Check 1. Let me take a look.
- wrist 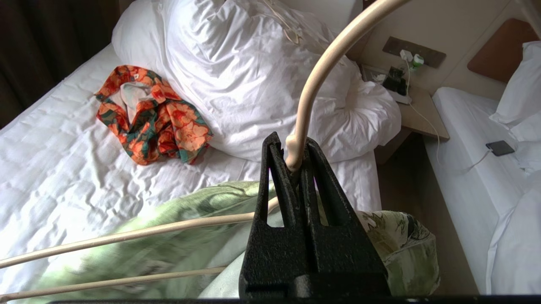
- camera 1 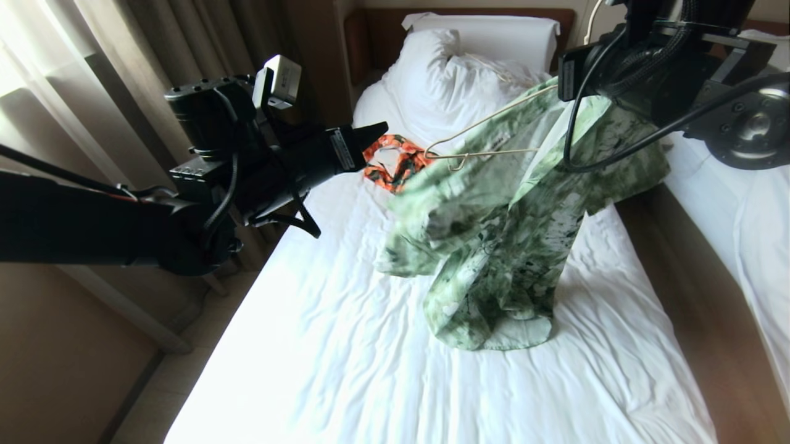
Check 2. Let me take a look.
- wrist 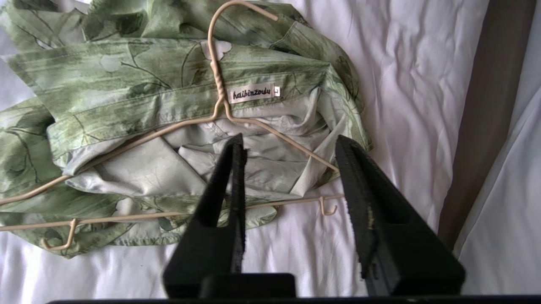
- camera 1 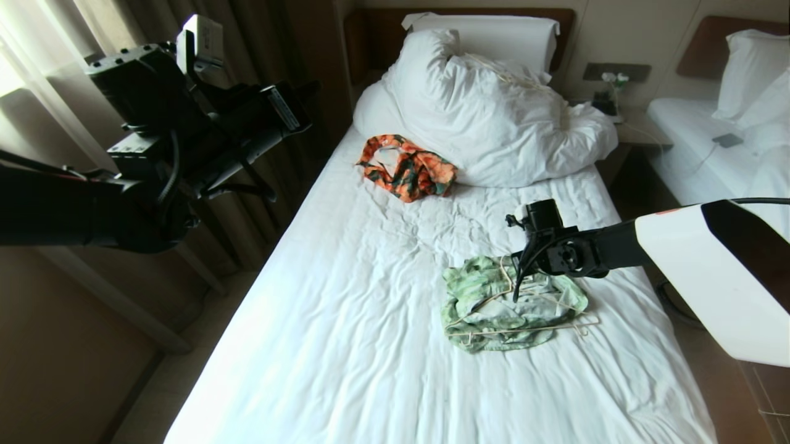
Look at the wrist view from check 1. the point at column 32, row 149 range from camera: 74 cm
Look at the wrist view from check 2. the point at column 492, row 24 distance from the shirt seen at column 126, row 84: 135 cm
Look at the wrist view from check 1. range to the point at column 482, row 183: 113 cm
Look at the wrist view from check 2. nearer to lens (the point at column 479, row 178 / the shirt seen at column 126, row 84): the shirt seen at column 126, row 84
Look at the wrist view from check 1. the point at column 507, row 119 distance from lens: 138 cm
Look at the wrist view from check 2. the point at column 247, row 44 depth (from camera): 27 cm
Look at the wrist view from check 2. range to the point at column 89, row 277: 28 cm
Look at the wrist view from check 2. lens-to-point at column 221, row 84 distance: 27 cm
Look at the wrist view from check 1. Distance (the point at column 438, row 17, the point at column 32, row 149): 178 cm
